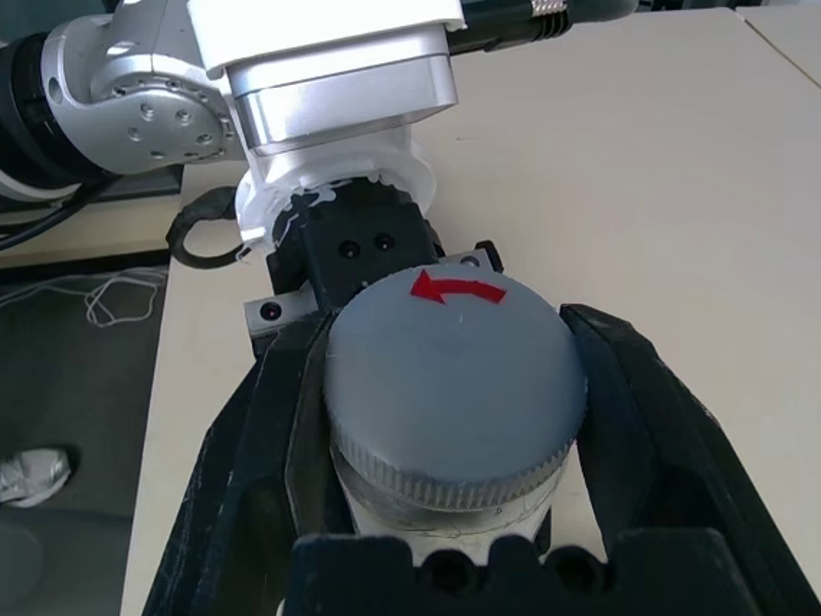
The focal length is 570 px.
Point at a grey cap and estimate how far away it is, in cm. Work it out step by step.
Location: (457, 382)
Opposite edges: (326, 387), (585, 387)
Size in pixels = 585 - 326 = 259 px
Real size ~ 4.7 cm
Distance = focal length * real size / size in pixels = 570 * 4.7 / 259 = 10.3 cm
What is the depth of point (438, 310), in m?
0.114
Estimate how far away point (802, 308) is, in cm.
37.6
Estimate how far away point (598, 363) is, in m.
0.103
